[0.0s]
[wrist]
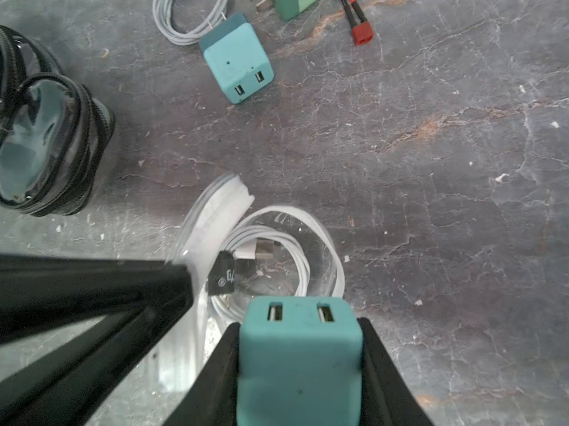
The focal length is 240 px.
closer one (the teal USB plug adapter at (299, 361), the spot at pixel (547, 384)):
teal USB plug adapter at (299, 361)
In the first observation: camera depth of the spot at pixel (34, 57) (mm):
216
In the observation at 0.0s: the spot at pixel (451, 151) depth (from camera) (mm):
162
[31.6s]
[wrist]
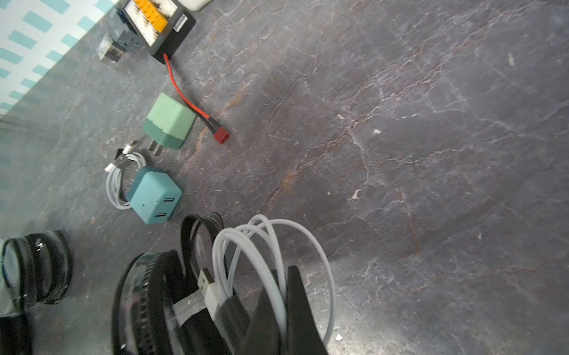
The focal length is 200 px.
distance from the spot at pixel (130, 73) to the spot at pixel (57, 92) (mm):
231
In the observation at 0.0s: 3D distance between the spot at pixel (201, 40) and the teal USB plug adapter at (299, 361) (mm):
204
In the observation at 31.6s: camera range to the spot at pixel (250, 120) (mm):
197
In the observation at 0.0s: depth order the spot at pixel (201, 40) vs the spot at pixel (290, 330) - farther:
spot at pixel (201, 40)
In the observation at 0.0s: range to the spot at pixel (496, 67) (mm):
160
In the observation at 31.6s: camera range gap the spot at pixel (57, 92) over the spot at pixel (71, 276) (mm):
107
